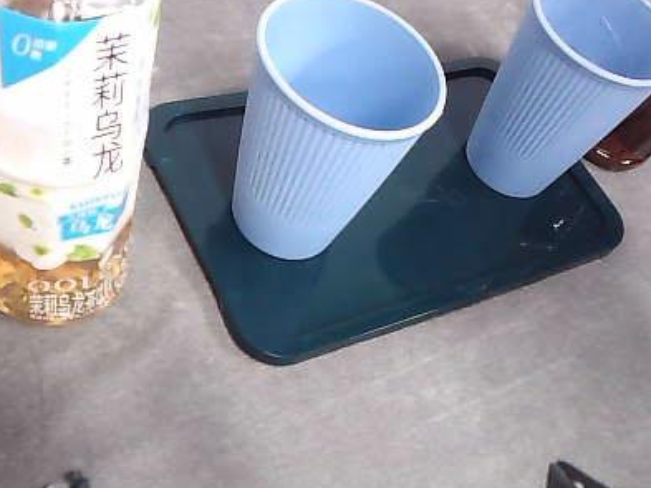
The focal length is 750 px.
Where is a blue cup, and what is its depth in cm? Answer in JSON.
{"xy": [557, 108], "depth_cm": 39.0}
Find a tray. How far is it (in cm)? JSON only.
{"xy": [438, 242], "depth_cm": 41.9}
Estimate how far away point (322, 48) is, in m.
0.341
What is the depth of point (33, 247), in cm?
27.6
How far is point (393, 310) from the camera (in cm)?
38.5
